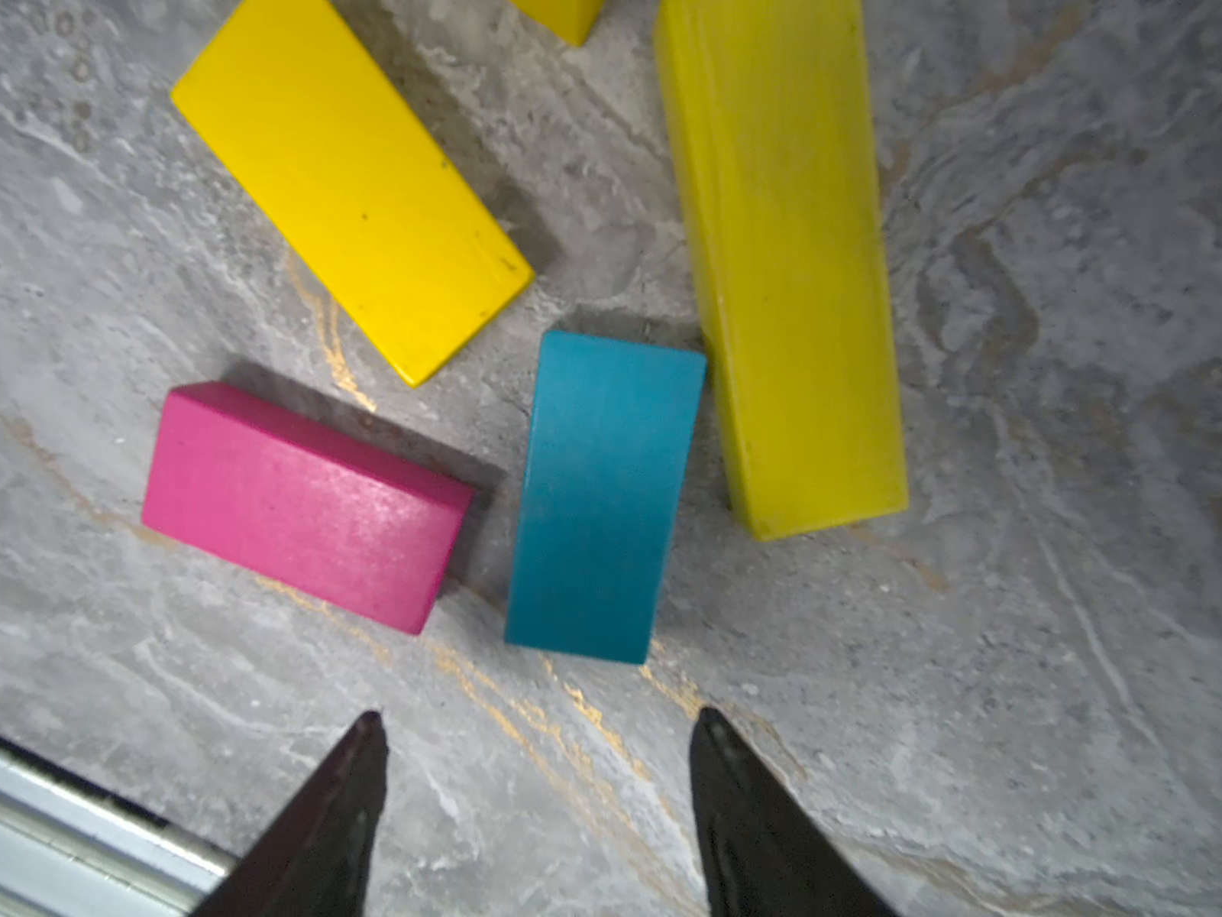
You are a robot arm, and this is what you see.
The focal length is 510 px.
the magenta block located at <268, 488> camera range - 10 centimeters
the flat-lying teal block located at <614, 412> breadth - 3 centimeters
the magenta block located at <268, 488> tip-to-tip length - 6 centimeters
